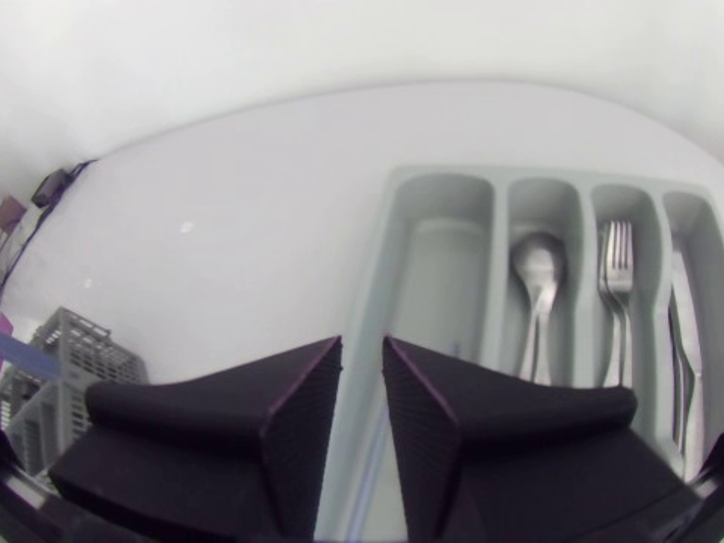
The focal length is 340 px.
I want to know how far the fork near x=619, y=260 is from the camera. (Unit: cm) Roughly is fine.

21

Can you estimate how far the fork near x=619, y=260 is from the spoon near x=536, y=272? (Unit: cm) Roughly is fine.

7

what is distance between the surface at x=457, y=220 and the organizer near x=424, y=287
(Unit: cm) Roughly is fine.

7

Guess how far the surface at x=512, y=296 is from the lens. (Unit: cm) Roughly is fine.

24

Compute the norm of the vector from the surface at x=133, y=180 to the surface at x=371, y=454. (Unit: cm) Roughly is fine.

66

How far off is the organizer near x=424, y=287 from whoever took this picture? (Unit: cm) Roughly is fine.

27

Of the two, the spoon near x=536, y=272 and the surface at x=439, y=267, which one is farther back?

surface at x=439, y=267

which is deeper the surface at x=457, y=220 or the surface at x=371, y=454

surface at x=457, y=220

